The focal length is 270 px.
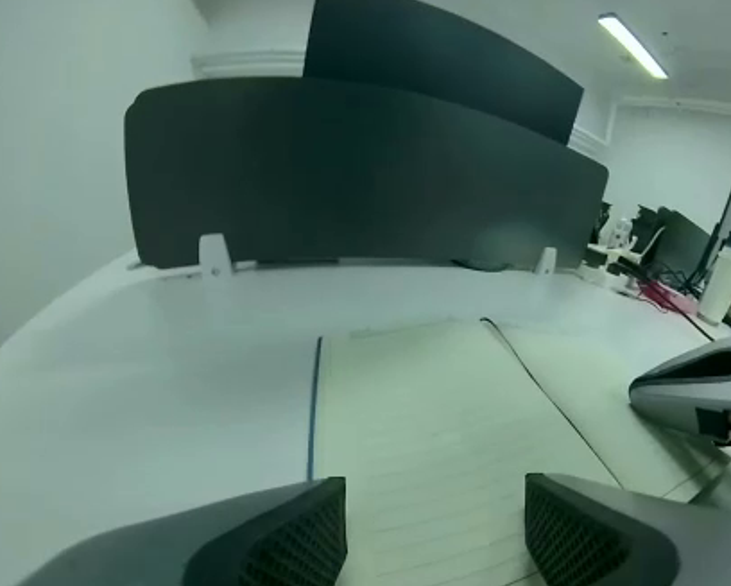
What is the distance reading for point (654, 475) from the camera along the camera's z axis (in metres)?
0.078

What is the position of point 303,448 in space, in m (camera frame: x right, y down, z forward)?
(-0.037, 0.083, 0.135)

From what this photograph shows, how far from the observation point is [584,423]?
0.427 ft

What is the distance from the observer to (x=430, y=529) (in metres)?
0.086

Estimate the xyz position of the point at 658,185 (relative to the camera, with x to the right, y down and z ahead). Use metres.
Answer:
(3.626, -1.693, 2.211)

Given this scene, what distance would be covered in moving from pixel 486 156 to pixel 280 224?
320 millimetres

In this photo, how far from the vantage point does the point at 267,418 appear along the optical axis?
0.158 metres

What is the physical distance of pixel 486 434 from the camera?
13.3 centimetres

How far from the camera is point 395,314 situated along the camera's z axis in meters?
0.289

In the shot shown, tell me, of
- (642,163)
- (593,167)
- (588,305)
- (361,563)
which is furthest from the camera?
(642,163)

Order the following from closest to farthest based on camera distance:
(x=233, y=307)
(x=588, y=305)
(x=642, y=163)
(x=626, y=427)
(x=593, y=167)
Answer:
(x=626, y=427), (x=233, y=307), (x=588, y=305), (x=593, y=167), (x=642, y=163)

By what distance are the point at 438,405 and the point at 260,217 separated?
332 mm

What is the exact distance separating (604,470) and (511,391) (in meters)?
0.084

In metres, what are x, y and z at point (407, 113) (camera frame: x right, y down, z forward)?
(0.045, -0.247, 0.347)

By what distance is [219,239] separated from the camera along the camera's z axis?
363 millimetres

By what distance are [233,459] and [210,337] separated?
0.145 meters

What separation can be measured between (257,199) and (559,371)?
1.321ft

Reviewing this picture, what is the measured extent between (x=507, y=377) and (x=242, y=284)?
0.338 meters

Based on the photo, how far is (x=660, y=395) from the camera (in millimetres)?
96

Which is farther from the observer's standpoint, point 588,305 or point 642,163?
point 642,163

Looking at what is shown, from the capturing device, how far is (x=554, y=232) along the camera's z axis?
1.495 feet

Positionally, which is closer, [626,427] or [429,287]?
[626,427]

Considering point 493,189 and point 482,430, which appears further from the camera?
point 493,189
